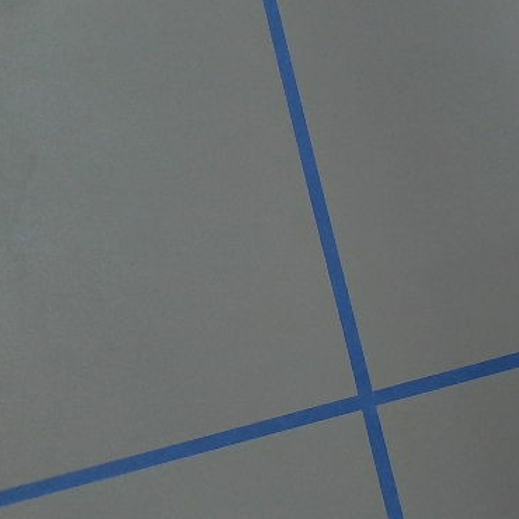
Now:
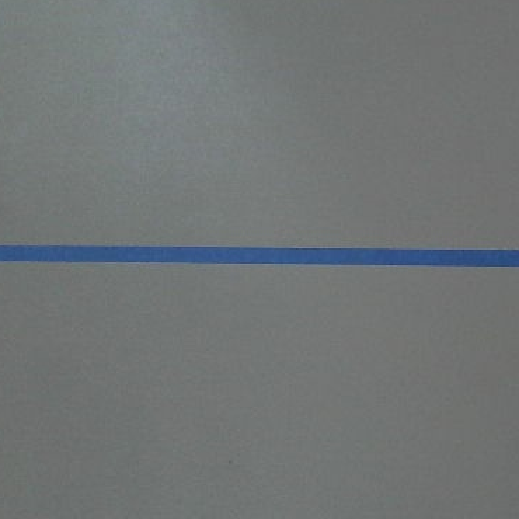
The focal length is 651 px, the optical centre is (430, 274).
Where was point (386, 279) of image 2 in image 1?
[199, 466]
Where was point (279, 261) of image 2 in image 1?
[98, 477]
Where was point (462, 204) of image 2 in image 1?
[250, 380]
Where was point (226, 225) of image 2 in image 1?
[41, 457]
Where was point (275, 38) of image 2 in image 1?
[45, 272]
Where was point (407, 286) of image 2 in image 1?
[219, 467]
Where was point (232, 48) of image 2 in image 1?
[6, 291]
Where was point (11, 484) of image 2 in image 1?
out of view
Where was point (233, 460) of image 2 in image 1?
out of view
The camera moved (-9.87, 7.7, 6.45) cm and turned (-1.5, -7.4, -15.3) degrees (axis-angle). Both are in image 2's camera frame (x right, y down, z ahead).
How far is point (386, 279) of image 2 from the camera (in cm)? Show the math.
Match in image 1: (199, 466)
Lens distortion: small
With the camera's turn undone = (199, 466) rotated by (1.5, 7.4, 15.3) degrees = (253, 387)
Parallax in x = 253 - 386 = -133 px
Pixels from centre = 253 - 430 = -177 px
Depth = (focal length × move right - pixels from centre × move ahead) / parallax = (651 × (-9.87) - (-177) × 6.45) / (-133) = (-6425.37 - (-1141.65)) / (-133) = -5283.72 / (-133) = 39.7 cm
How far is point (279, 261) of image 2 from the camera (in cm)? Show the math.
Match in image 1: (98, 477)
Lens distortion: small
With the camera's turn undone = (98, 477) rotated by (1.5, 7.4, 15.3) degrees = (163, 370)
Parallax in x = 163 - 279 = -116 px
Pixels from centre = 163 - 430 = -267 px
Depth = (focal length × move right - pixels from centre × move ahead) / parallax = (651 × (-9.87) - (-267) × 6.45) / (-116) = (-6425.37 - (-1722.15)) / (-116) = -4703.22 / (-116) = 40.5 cm
